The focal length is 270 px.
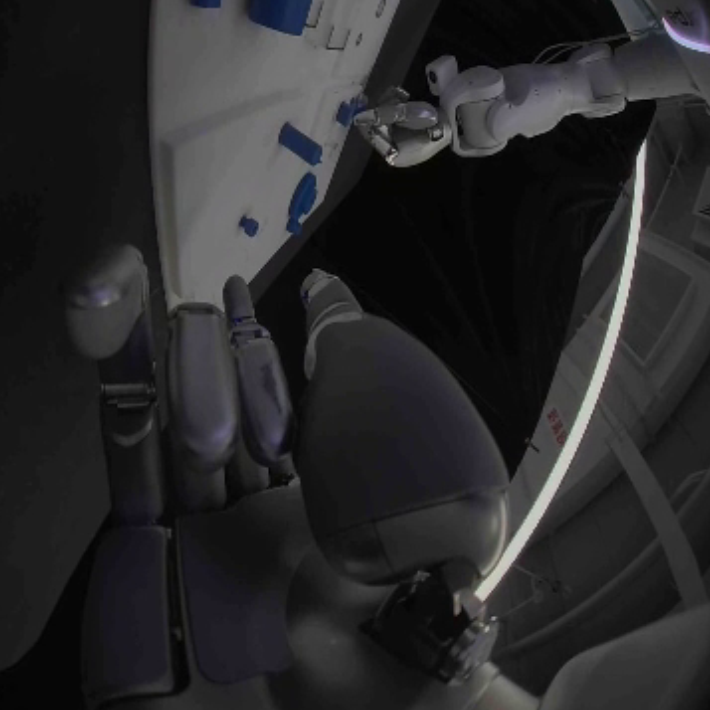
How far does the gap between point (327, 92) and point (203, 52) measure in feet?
0.59

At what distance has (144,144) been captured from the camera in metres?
0.09

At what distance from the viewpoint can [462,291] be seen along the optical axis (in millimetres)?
866

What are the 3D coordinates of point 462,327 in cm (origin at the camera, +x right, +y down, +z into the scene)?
(37.1, -7.1, 89.6)

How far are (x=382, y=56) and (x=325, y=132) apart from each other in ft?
0.63

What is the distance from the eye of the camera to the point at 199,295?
0.22m

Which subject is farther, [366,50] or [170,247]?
[366,50]

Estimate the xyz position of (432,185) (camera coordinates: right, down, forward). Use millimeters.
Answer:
(263, -427, 786)

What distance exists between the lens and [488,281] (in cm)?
86.7

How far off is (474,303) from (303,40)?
86.2cm

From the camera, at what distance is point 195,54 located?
8.2 centimetres

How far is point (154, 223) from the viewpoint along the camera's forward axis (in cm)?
13.3

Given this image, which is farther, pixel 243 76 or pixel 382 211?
pixel 382 211

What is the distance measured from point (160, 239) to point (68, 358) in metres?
0.09

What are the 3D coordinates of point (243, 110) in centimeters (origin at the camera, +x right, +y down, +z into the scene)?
(-6.8, -12.7, 13.3)

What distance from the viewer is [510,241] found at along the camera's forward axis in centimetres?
84.3

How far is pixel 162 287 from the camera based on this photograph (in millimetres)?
171

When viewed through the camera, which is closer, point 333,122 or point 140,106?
point 140,106

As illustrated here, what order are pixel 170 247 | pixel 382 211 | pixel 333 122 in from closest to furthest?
pixel 170 247 → pixel 333 122 → pixel 382 211

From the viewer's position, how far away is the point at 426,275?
852 mm

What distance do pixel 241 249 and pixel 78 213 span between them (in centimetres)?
18.5

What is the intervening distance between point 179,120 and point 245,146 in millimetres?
54

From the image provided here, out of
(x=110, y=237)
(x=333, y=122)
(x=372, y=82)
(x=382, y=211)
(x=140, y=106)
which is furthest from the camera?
(x=382, y=211)
